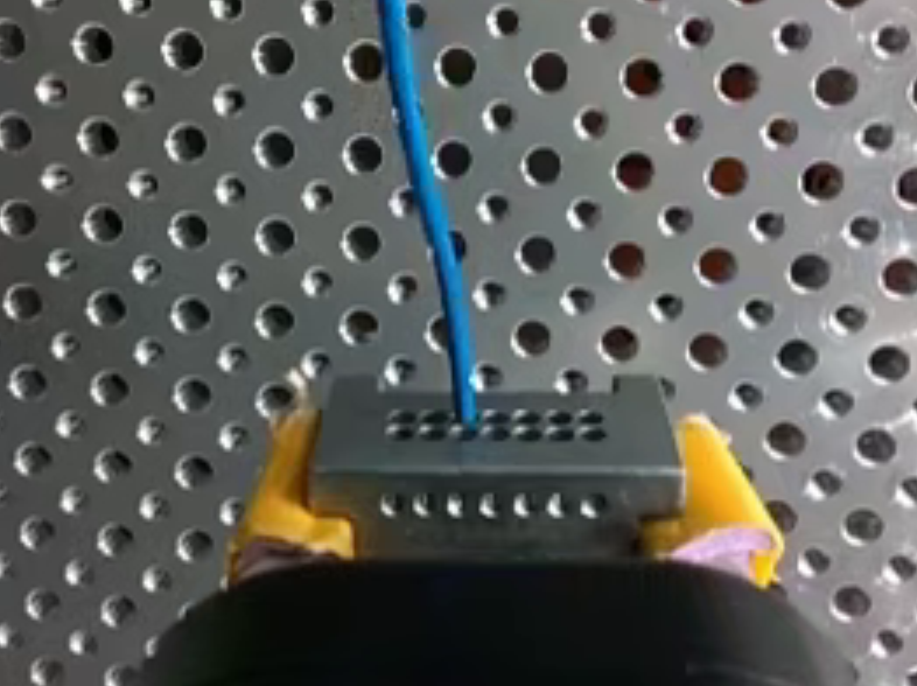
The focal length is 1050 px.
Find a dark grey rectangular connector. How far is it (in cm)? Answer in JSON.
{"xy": [540, 484], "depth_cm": 11.4}
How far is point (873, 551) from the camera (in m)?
0.250
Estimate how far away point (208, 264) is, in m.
0.243
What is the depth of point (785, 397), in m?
0.242
